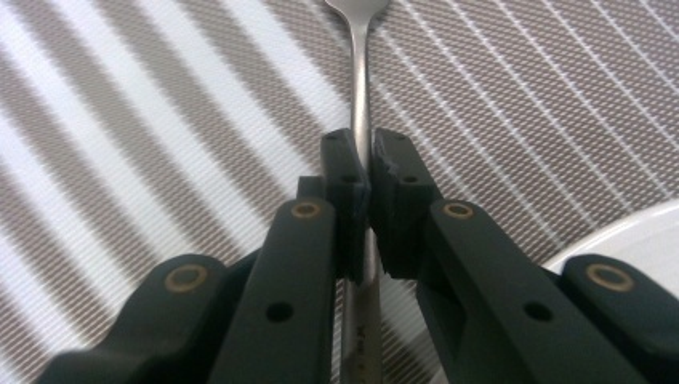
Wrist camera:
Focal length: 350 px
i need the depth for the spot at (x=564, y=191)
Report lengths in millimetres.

about 111 millimetres

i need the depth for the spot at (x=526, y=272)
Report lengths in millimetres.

about 61 millimetres

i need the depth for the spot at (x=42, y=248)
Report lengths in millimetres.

about 107 millimetres

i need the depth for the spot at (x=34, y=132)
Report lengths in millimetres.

about 110 millimetres

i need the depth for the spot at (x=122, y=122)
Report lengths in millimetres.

about 111 millimetres

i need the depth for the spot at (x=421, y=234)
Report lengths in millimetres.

about 83 millimetres

